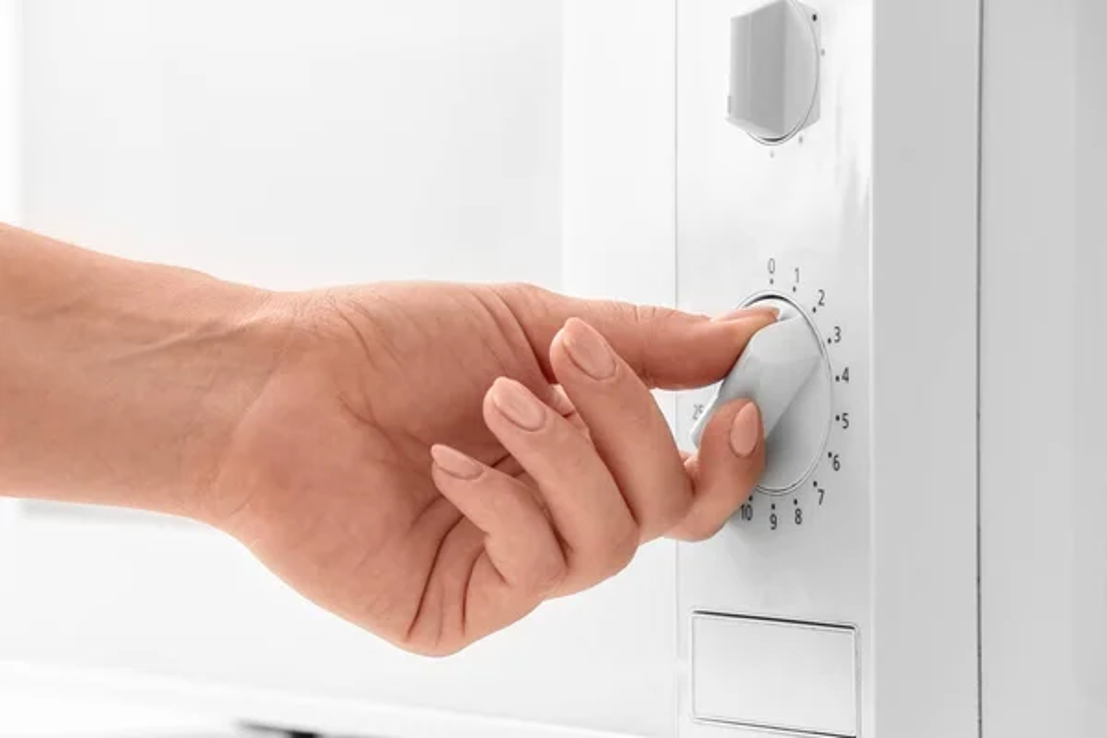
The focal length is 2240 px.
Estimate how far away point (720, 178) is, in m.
0.576
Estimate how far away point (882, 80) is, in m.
0.528
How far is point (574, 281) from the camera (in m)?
0.702
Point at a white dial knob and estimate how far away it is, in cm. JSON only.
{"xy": [783, 395], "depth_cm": 55.0}
